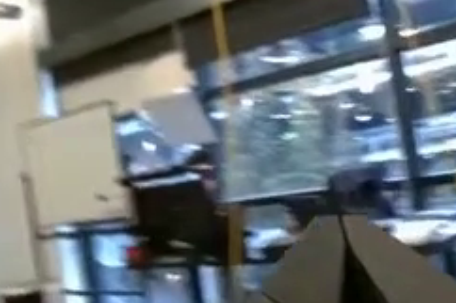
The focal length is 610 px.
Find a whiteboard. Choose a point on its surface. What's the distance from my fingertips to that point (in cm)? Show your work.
Where the fingertips would meet: pixel (324, 242), depth ≈ 11.0 cm
Whiteboard: pixel (70, 147), depth ≈ 440.9 cm
Ahead = object depth - fingertip depth = 440.9 - 11.0 = 429.9 cm
Right of the fingertips ≈ -143.4 cm
Down from the fingertips ≈ 6.7 cm
Total distance = sqrt(ahead^2 + right^2 + down^2) = sqrt(429.9^2 + (-143.4)^2 + 6.7^2) = 453.2 cm
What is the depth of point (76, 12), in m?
4.638
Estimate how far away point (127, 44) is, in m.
4.505
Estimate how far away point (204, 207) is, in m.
2.464
